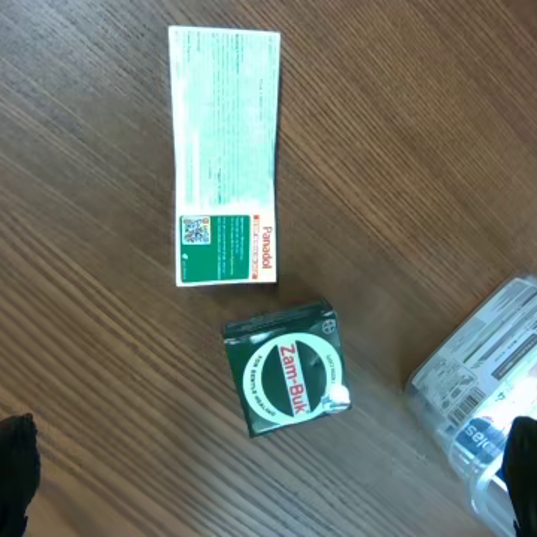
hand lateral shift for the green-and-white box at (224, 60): 2.3 cm left
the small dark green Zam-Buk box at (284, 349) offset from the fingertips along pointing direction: 14.2 cm
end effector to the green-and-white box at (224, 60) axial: 16.8 cm
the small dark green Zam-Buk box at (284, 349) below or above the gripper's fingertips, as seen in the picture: above
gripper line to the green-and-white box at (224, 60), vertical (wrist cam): 6.1 cm up
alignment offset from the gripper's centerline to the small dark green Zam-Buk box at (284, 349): 0.5 cm right and 8.0 cm down
